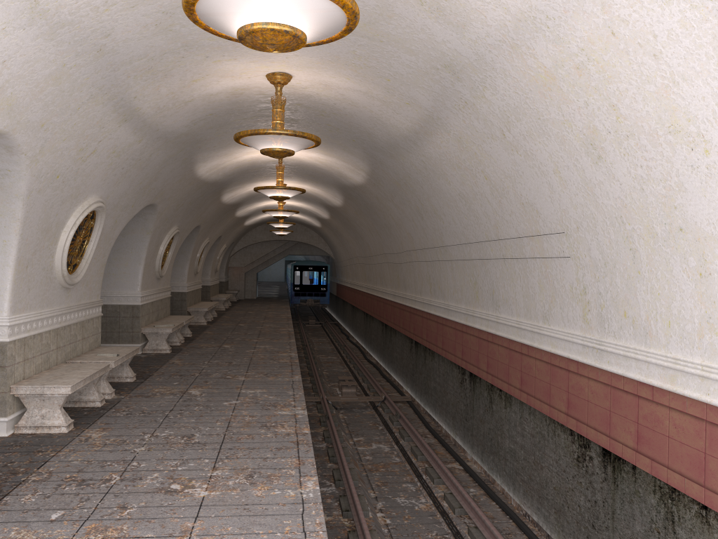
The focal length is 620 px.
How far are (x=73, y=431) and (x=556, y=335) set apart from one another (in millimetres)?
5168

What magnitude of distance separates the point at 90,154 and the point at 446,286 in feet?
19.5

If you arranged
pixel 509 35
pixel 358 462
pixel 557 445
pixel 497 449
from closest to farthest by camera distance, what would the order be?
pixel 509 35 < pixel 557 445 < pixel 497 449 < pixel 358 462

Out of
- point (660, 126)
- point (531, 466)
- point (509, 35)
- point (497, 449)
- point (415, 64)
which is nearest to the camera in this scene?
point (660, 126)

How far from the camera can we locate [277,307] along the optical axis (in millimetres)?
27047

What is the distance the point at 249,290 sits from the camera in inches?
1313

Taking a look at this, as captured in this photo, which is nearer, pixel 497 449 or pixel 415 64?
pixel 415 64

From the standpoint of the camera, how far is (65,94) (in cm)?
542

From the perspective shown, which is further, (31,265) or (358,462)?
(358,462)

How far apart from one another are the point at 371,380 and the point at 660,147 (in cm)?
1159

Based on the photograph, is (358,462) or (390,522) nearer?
(390,522)

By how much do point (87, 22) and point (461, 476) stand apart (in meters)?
6.97

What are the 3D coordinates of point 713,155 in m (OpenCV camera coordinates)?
(2.05, -0.66, 3.60)

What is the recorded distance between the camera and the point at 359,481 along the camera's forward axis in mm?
8223

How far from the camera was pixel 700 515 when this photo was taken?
428 centimetres

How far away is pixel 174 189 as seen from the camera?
11495mm

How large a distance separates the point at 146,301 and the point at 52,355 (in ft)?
17.4

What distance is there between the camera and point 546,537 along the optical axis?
657cm

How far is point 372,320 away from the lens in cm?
1991

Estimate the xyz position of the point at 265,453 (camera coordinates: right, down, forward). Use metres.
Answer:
(-0.90, 1.77, 6.01)

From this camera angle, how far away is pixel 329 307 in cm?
3786

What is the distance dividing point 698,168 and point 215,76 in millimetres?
5053

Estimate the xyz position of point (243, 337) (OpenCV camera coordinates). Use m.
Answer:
(-2.86, 1.69, 15.40)
